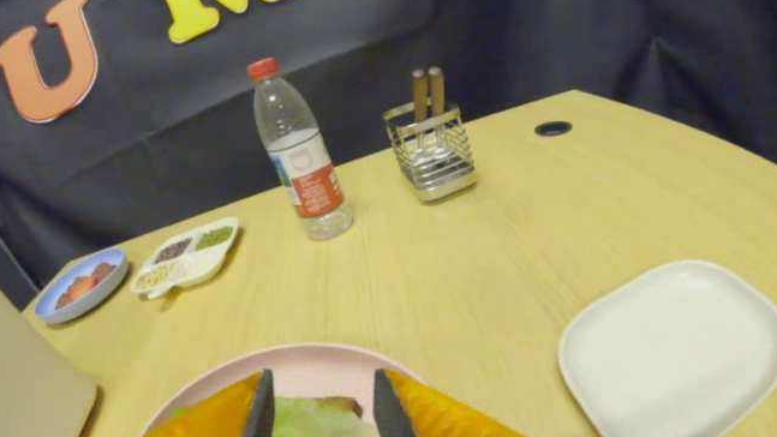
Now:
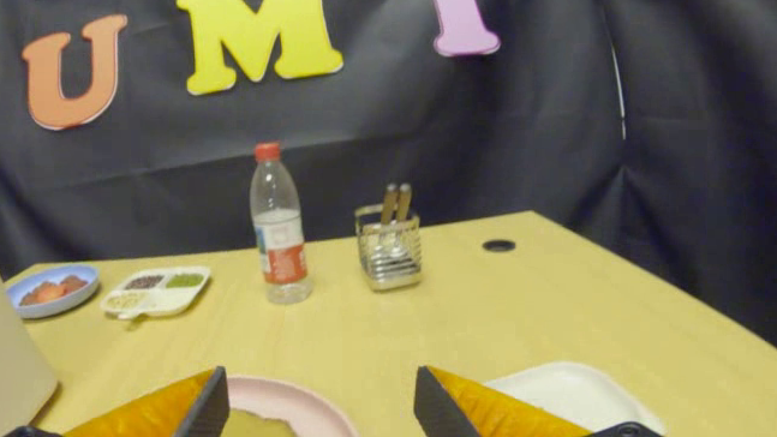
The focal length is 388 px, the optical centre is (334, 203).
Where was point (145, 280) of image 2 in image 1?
[174, 248]
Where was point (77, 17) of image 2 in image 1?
[36, 8]
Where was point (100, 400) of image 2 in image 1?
[144, 399]
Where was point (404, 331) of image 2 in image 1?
[472, 247]
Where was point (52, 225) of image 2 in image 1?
[75, 217]
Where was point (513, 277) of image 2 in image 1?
[581, 162]
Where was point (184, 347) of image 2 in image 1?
[223, 315]
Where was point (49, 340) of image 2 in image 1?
[83, 342]
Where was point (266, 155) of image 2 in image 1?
[261, 73]
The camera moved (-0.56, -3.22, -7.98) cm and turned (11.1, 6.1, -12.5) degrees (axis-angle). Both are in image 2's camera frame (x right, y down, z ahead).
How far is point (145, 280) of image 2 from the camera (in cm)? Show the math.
In image 1: (174, 248)
Lens distortion: too large to triangulate
Depth by eye: about 60.9 cm
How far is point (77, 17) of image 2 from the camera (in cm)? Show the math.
In image 1: (36, 8)
Lens distortion: too large to triangulate
Depth by eye: about 72.4 cm
